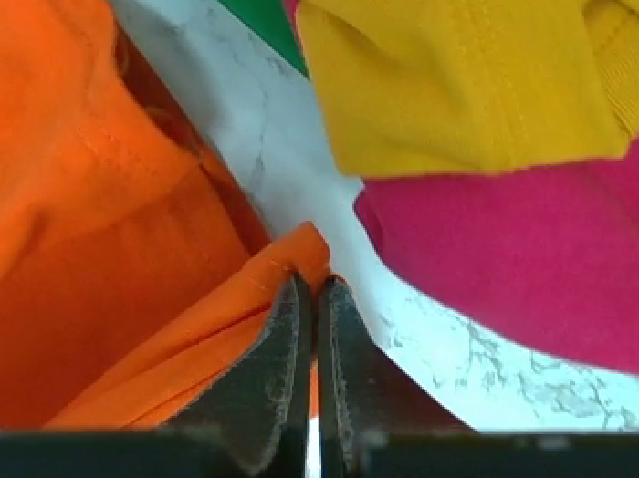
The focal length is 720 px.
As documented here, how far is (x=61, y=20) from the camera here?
20.9 centimetres

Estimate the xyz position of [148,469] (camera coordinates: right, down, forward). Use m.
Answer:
(-0.008, 0.011, 0.033)

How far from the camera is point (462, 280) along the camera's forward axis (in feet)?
0.441

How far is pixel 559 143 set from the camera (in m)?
0.124

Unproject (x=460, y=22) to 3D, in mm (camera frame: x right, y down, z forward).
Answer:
(23, -34, 111)

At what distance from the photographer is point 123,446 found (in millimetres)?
34

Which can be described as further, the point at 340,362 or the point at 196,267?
the point at 196,267

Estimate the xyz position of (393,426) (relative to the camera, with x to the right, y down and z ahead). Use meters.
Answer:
(0.008, 0.020, 0.079)

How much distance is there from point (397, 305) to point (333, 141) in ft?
0.347

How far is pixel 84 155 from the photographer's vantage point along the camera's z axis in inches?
7.79

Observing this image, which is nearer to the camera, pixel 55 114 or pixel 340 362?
pixel 340 362

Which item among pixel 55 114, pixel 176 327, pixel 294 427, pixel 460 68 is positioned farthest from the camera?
pixel 55 114

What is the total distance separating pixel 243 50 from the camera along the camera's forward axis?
0.208 metres

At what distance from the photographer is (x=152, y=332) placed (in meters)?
0.220

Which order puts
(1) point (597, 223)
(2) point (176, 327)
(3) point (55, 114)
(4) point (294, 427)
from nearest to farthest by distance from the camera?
(4) point (294, 427), (1) point (597, 223), (2) point (176, 327), (3) point (55, 114)

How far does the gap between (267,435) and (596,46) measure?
0.308 feet

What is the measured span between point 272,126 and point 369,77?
0.319 feet

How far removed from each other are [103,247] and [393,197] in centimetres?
11.9

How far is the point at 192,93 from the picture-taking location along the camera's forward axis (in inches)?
8.31

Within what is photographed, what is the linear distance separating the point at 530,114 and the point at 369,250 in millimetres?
102

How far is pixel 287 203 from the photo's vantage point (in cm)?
21.5
